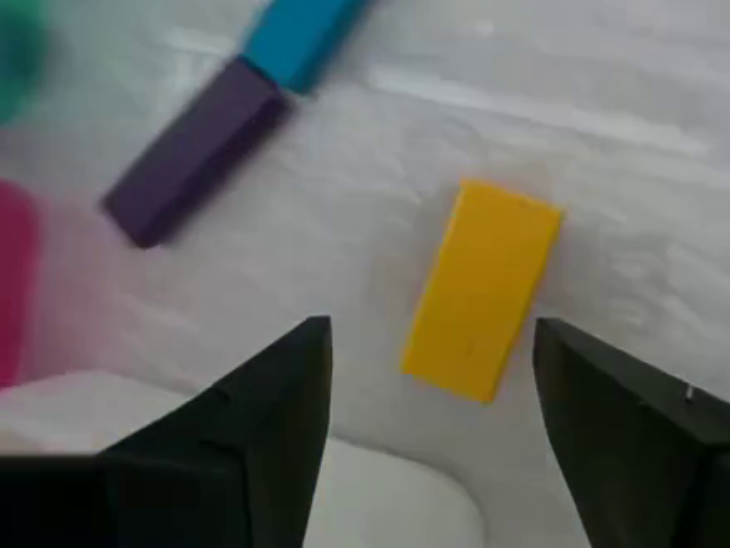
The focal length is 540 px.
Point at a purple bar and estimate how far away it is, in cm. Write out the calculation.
Position in the image: (194, 152)
Endpoints: (121, 228), (268, 79)
Apparent size = sqrt((268 - 121)**2 + (228 - 79)**2) = 209 px
Physical size ~ 7.8 cm
Depth = focal length * physical size / apparent size = 540 * 7.8 / 209 = 20.2 cm
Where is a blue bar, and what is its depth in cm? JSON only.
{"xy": [321, 15], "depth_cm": 17.8}
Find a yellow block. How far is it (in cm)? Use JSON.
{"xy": [481, 288], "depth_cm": 15.9}
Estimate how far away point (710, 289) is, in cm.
17.3
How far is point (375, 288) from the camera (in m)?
0.197
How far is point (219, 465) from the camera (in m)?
0.053
